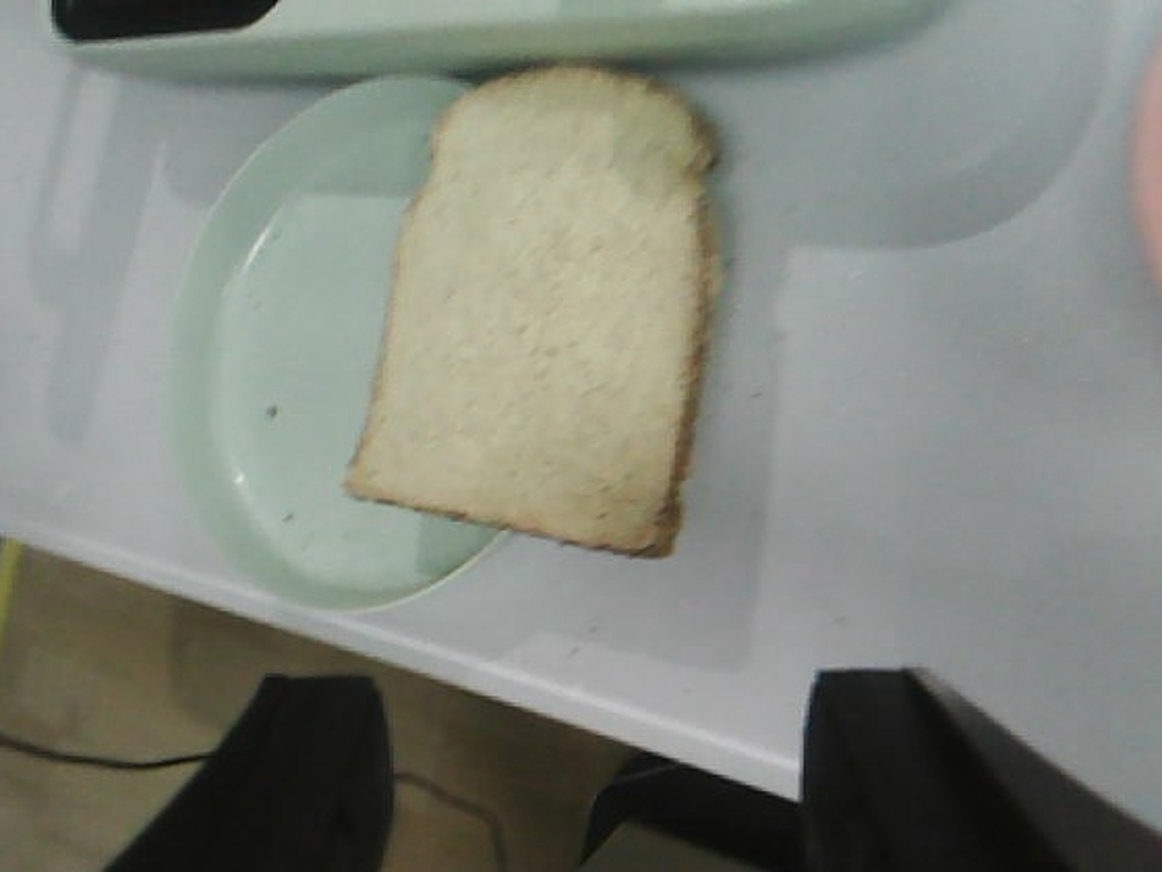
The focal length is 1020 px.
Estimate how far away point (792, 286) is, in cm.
28.7
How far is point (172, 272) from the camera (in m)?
0.428
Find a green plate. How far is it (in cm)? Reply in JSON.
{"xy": [282, 299], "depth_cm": 38.4}
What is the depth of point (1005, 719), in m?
0.243
